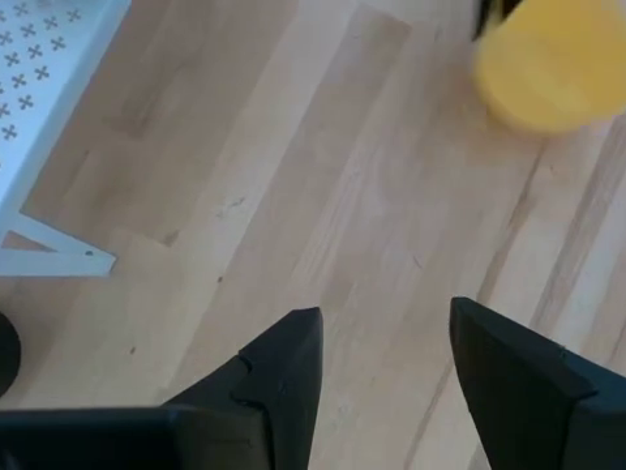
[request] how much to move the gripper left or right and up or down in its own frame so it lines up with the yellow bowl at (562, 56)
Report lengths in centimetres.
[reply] 14.6 to the right / 7.6 up
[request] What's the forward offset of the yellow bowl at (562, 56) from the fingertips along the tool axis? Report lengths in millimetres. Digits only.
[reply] 232
